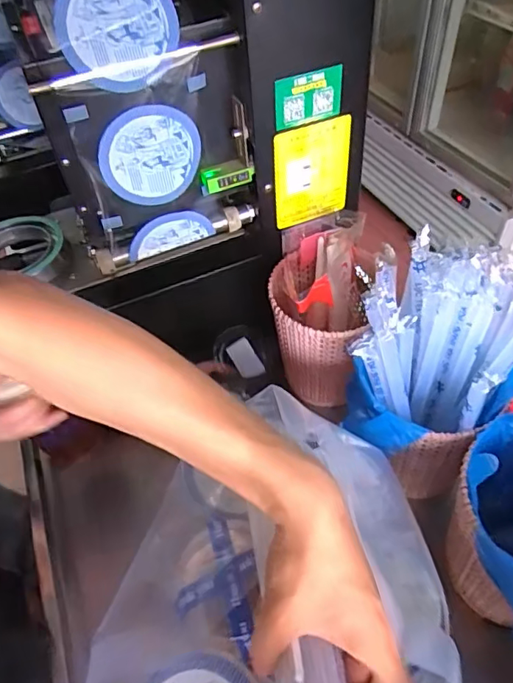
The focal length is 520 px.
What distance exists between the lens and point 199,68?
44.3cm

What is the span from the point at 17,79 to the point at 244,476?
644mm

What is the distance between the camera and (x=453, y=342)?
48.4cm

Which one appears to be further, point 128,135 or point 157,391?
point 128,135

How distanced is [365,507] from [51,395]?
0.873 ft

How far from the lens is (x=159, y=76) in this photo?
434mm

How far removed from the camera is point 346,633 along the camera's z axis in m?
0.33

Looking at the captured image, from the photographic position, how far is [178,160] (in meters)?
0.48

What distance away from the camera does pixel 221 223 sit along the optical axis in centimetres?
56.6

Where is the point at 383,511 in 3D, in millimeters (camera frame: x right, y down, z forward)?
(105, 139, 446)

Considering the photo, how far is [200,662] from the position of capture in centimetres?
37.9

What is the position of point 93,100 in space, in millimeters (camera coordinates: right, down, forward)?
(-145, -215, 443)

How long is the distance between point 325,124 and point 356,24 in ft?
0.31

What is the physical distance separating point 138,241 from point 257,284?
6.17 inches

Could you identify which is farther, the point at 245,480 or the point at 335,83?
the point at 335,83

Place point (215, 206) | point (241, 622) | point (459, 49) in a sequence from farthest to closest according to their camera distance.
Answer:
point (459, 49), point (215, 206), point (241, 622)

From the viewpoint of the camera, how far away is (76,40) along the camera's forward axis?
1.309ft

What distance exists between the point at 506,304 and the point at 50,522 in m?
0.57

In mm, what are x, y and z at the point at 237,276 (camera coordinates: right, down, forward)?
(-23, -78, 608)

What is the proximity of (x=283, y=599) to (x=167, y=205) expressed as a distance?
1.207 ft

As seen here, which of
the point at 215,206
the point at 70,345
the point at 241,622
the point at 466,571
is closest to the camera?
the point at 70,345

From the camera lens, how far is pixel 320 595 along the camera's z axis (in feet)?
1.06

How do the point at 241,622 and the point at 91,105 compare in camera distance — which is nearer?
the point at 241,622
